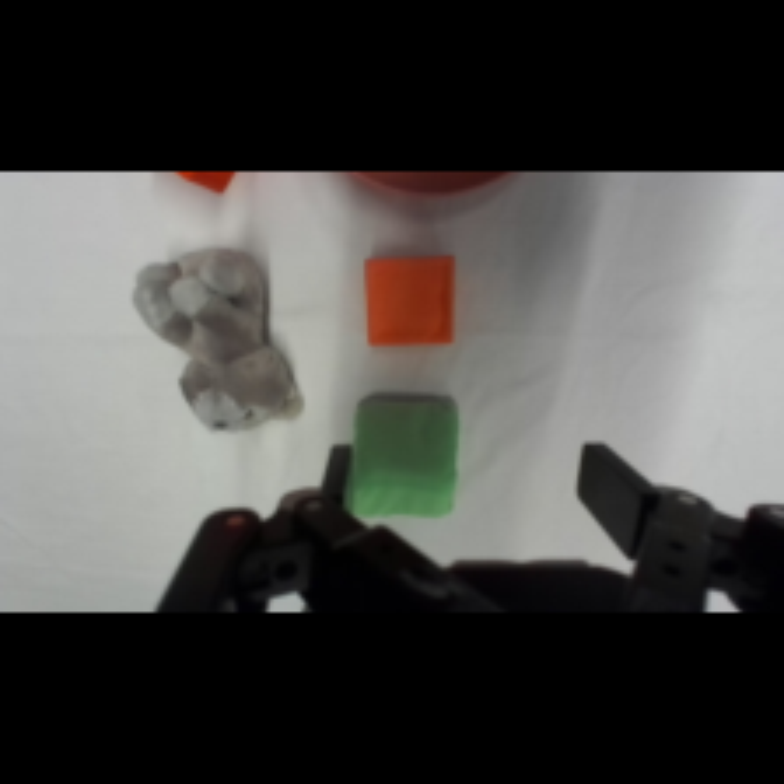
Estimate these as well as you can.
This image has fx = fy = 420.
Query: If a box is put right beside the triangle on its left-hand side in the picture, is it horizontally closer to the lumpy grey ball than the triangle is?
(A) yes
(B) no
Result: A
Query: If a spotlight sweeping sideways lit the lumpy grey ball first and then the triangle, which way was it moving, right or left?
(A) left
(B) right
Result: B
